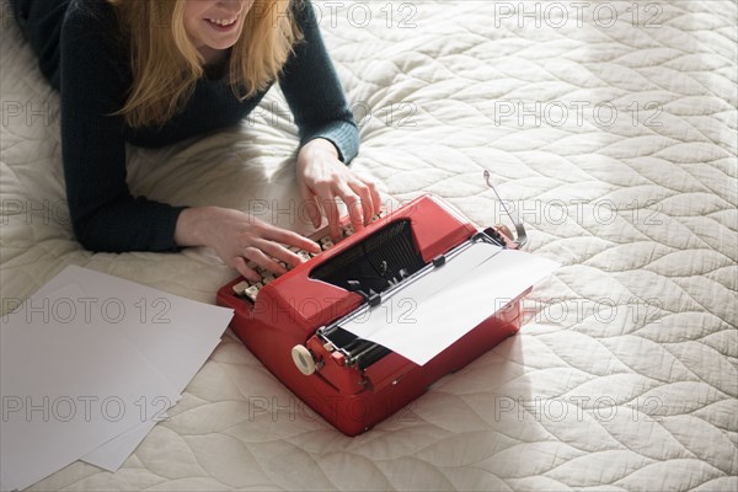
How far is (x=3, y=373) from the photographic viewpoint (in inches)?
48.4

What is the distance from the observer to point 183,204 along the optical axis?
4.75 feet

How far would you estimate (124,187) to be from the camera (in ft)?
4.61

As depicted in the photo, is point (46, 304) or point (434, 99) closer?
point (46, 304)

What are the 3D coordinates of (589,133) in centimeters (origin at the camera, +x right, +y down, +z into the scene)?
(35, -18, 148)

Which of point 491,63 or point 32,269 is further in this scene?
point 491,63

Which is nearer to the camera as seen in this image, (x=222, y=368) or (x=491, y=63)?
(x=222, y=368)

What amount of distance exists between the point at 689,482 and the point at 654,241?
37 centimetres

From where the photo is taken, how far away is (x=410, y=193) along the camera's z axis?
141 cm

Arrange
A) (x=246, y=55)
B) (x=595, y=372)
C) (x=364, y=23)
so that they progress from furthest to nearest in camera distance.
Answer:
(x=364, y=23)
(x=246, y=55)
(x=595, y=372)

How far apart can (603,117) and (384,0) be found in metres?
0.50

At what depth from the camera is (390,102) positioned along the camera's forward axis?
1596mm

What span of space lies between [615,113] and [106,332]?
86 centimetres

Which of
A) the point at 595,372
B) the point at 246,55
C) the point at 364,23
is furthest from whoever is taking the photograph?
the point at 364,23

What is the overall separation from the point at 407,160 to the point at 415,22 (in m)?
0.37

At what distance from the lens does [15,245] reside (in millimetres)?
1375

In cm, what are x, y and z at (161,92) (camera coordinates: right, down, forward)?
(-31, -23, 137)

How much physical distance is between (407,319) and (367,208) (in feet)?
0.98

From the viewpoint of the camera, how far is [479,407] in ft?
3.78

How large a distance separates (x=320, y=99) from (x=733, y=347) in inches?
29.1

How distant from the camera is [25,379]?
48.1 inches

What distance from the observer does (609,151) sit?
1.45 m

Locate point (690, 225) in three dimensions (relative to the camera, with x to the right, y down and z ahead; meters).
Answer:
(0.47, -0.03, 1.35)
